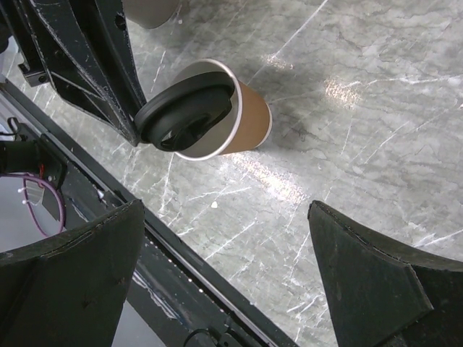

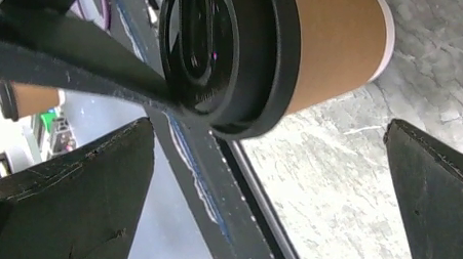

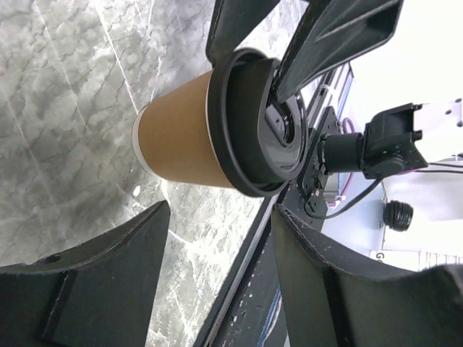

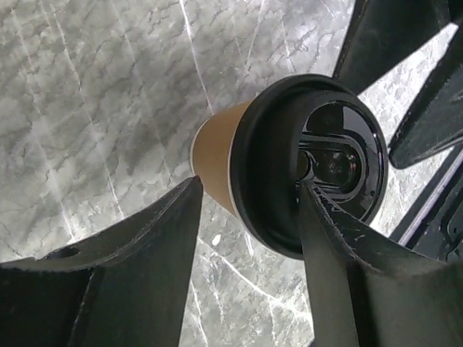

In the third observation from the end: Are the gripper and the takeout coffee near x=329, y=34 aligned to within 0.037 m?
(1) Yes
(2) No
1
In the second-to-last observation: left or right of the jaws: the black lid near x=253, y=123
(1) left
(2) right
2
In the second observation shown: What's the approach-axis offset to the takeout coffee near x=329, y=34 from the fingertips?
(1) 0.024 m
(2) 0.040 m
2
